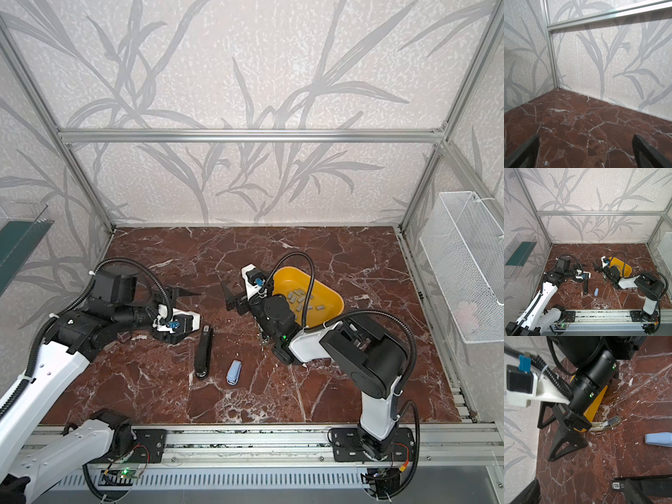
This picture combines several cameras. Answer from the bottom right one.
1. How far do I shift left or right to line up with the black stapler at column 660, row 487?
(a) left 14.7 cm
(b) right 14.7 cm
b
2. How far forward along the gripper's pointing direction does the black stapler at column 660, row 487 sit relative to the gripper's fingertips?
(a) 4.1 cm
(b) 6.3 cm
b
